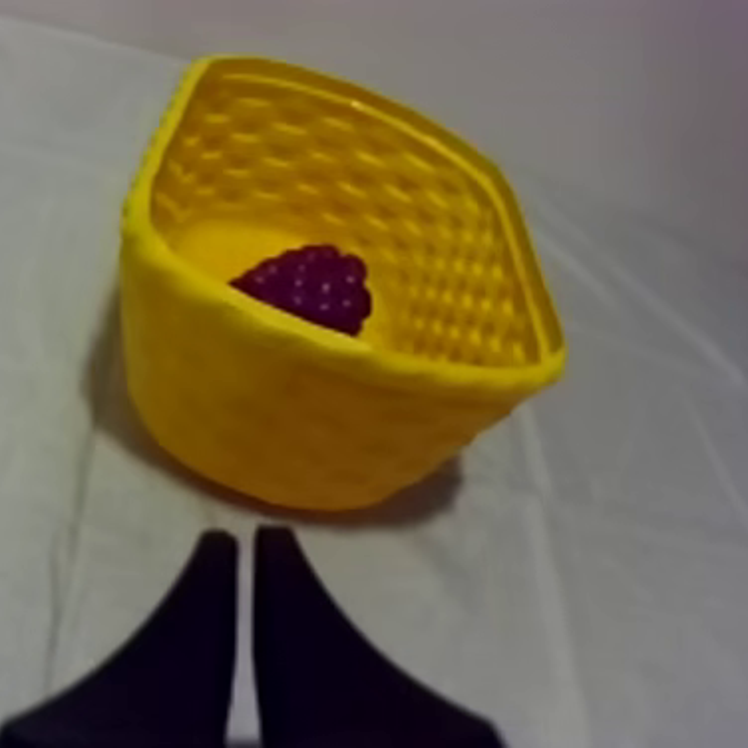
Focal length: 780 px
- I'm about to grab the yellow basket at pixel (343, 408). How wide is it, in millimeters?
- 158 millimeters wide.
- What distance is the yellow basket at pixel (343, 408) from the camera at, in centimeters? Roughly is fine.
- Maybe 26 centimeters.
